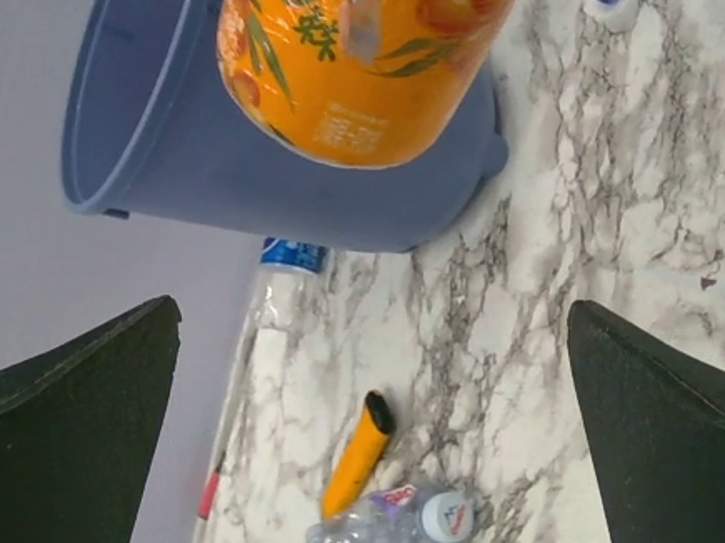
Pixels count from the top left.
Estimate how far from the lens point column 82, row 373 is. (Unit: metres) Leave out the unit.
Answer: 0.108
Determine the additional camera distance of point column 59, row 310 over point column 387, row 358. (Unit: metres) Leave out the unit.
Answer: 0.113
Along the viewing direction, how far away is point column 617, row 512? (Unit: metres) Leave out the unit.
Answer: 0.118
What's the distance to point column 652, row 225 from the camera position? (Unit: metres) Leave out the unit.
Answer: 0.399
